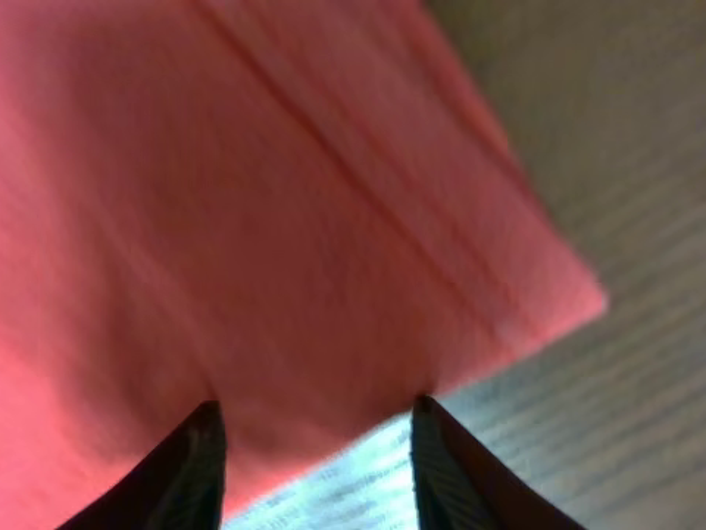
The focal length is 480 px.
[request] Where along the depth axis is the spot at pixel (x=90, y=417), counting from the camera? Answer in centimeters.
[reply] About 9.7 centimeters.
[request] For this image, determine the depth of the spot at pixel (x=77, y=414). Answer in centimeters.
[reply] About 9.6 centimeters.
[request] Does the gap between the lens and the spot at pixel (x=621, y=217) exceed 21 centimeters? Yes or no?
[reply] No.
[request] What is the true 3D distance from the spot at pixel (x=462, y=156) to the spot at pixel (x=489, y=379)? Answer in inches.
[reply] About 1.9 inches.
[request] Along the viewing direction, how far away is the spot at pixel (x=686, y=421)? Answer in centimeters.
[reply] About 11.4 centimeters.
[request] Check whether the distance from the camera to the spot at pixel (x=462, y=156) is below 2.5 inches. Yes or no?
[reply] No.
